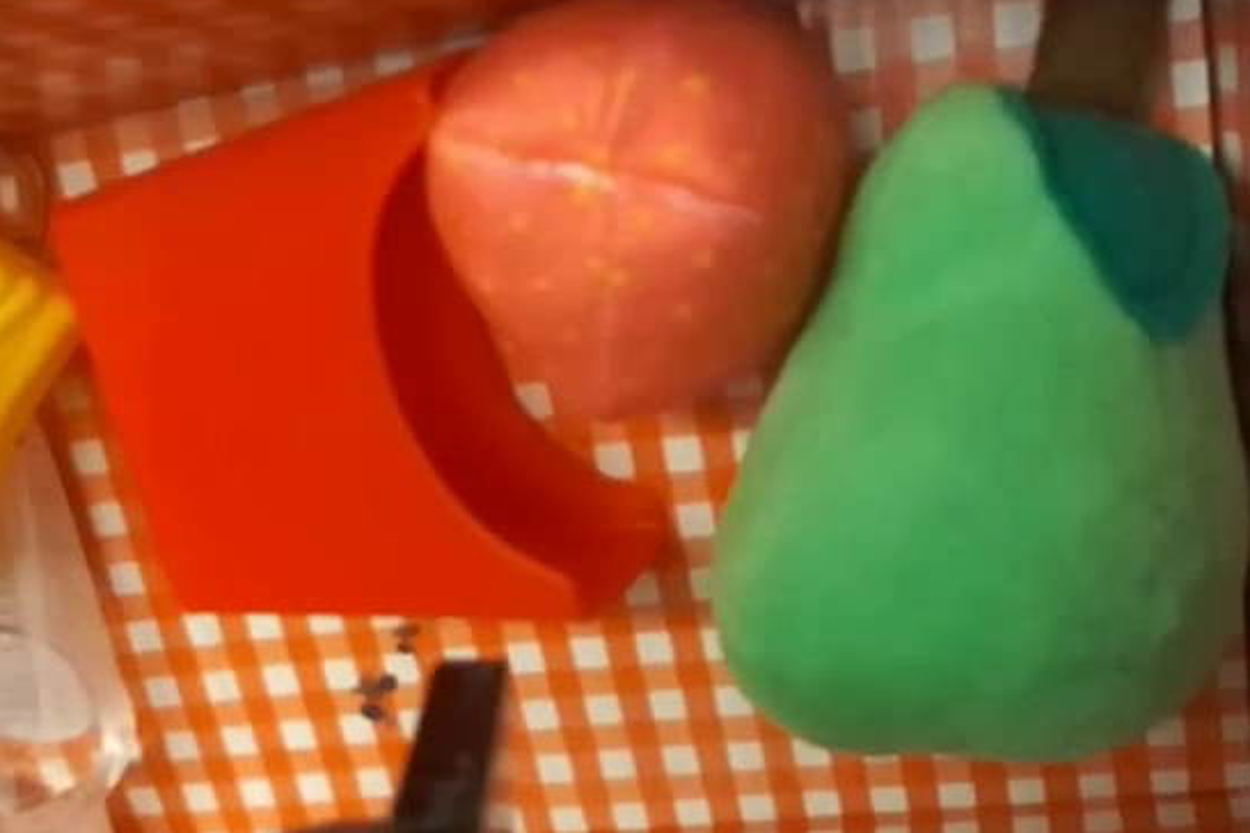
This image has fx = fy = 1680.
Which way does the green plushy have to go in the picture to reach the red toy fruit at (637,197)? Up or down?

Up.

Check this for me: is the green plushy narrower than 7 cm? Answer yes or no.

Yes.

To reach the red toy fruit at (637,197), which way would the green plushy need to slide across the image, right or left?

Left.

